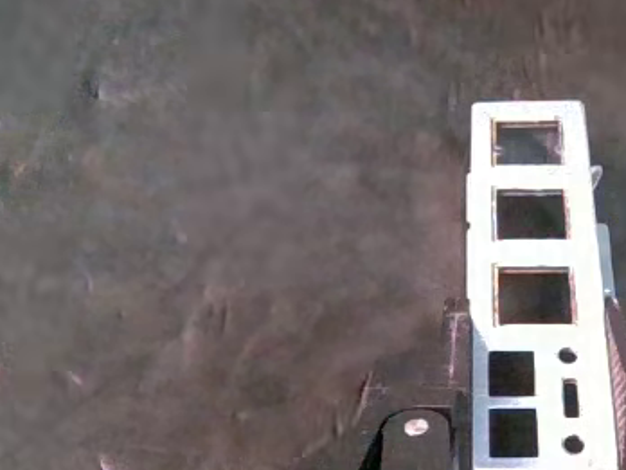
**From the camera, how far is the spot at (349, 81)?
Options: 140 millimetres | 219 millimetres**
219 millimetres

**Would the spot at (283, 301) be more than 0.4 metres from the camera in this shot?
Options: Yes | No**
No

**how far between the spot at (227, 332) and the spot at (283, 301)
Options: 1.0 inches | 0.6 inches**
0.6 inches

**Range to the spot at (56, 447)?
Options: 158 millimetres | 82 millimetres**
158 millimetres

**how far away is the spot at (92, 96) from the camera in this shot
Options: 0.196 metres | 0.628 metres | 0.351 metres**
0.196 metres

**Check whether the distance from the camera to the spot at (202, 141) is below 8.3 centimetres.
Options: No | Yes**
No

